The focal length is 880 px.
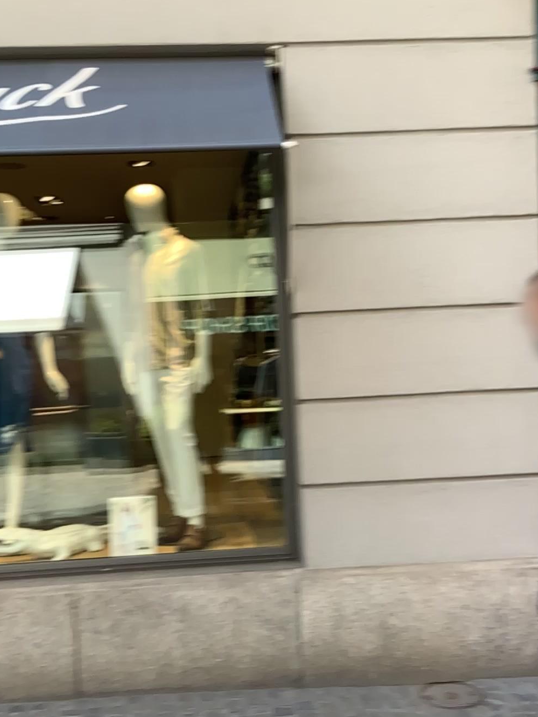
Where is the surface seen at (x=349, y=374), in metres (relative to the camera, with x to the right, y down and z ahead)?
(0.38, 0.08, 4.08)

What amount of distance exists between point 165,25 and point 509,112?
1.62 m

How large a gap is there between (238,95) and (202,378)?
139cm

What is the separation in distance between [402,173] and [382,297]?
575 mm

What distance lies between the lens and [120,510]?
4.45m

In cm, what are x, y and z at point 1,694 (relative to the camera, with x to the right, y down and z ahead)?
(-123, 154, 397)

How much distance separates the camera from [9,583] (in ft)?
13.2

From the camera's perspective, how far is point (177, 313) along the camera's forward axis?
4.57 meters

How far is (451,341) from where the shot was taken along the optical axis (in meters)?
4.10

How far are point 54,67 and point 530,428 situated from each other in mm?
2729

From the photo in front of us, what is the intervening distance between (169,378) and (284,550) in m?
1.07

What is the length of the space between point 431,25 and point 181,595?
2.88 metres

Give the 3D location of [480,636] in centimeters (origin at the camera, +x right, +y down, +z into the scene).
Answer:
(100, 132, 407)

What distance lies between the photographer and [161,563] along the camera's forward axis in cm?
408

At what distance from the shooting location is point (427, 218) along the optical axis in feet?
13.4

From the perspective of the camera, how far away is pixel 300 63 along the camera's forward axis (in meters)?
4.08

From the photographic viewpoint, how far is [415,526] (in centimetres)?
410

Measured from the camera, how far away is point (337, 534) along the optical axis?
13.4 feet
